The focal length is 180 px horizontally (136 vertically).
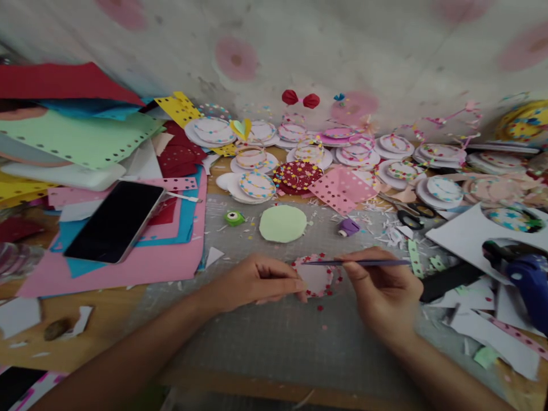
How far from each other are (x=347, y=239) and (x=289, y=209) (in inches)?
4.64

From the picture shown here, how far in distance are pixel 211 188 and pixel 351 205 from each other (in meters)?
0.268

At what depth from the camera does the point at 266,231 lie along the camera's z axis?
0.292 m

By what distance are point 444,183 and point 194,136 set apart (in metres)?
0.500

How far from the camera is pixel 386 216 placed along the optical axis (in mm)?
305

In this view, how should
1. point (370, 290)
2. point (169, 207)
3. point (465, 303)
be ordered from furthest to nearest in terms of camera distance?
point (169, 207) > point (465, 303) > point (370, 290)

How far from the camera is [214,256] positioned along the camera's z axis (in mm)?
286

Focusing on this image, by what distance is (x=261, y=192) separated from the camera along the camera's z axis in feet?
1.034

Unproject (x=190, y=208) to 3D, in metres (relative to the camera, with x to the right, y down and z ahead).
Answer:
(-0.146, 0.007, 0.336)

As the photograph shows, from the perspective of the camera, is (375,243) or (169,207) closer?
(375,243)

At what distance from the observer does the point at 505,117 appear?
12.08 inches

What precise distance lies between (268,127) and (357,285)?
42.1 centimetres

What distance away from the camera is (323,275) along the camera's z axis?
0.255 metres

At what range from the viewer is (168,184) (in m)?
0.347

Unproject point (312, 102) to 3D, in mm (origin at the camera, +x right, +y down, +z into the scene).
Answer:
(74, -258, 336)

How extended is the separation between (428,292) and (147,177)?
495 mm

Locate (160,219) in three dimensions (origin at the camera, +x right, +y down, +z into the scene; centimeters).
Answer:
(-19.1, 3.1, 32.9)

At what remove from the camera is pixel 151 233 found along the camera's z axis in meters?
0.315

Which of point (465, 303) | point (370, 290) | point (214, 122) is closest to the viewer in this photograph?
point (370, 290)

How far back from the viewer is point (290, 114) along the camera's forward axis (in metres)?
0.397

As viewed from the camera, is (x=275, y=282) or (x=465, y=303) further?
(x=465, y=303)

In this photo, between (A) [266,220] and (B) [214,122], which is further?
(B) [214,122]

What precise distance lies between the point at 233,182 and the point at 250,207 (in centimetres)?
6.6
